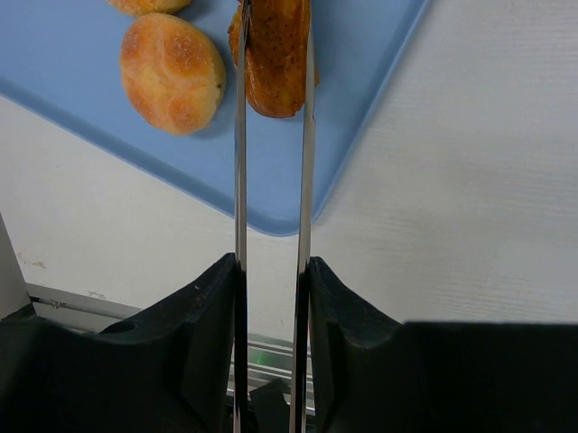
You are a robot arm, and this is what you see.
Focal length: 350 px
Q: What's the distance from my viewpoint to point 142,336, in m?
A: Around 0.066 m
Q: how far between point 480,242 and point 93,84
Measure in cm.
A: Around 28.3 cm
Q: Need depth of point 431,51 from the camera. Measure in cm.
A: Around 18.6 cm
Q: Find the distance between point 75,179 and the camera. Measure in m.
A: Around 0.293 m
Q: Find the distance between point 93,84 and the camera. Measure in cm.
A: Around 25.0 cm
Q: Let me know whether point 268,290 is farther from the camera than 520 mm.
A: Nope
